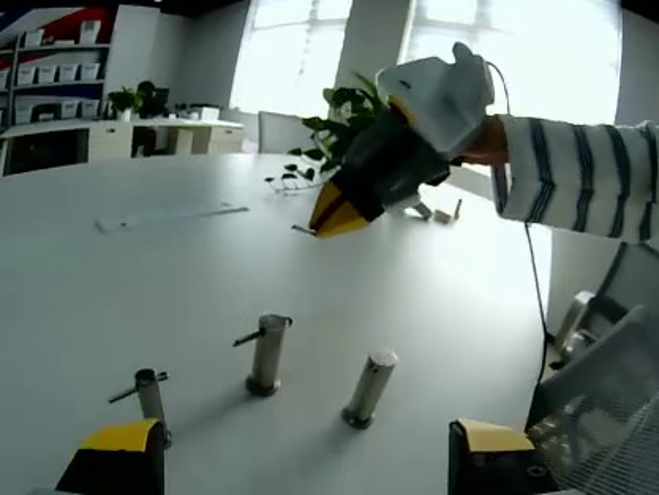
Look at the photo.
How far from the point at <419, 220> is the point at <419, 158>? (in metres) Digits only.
0.64
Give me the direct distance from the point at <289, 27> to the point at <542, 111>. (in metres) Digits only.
2.79
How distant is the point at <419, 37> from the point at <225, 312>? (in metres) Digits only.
2.88
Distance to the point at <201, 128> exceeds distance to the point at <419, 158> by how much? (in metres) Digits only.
2.79
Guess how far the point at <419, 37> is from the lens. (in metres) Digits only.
2.34
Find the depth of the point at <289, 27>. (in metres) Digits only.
3.21
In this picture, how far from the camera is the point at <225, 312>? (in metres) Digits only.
0.33
